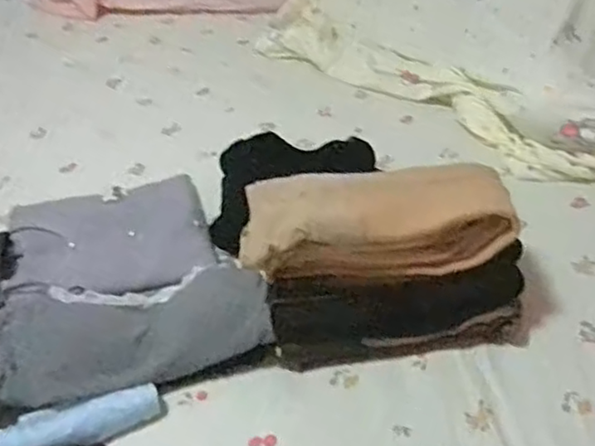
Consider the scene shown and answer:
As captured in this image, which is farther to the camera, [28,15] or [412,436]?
[28,15]

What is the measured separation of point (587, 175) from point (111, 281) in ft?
2.304

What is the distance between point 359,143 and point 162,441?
532mm

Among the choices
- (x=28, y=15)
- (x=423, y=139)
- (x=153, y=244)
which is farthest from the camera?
(x=28, y=15)

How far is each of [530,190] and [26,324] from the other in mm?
704

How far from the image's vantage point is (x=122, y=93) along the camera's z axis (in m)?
1.372

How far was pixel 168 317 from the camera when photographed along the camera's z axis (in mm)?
784

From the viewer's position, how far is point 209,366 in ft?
2.479

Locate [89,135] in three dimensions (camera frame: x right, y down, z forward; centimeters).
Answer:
(-37.1, -15.8, 124.8)

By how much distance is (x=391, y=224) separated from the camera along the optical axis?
703 mm

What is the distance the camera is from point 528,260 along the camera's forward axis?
868 millimetres

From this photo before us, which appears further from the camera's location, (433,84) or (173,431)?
(433,84)

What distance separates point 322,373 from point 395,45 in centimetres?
81.2

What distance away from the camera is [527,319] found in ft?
2.592

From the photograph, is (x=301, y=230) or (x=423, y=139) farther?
(x=423, y=139)

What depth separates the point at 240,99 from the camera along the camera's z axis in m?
1.311

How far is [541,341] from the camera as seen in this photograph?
761 mm

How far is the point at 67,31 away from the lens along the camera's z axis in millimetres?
1621

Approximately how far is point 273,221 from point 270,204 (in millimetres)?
36

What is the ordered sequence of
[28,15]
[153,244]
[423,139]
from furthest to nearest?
[28,15]
[423,139]
[153,244]

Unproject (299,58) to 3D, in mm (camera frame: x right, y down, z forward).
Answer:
(10, -353, 1421)

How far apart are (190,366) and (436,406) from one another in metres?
0.275

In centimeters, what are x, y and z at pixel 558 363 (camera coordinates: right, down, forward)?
(30.1, 16.2, 72.8)
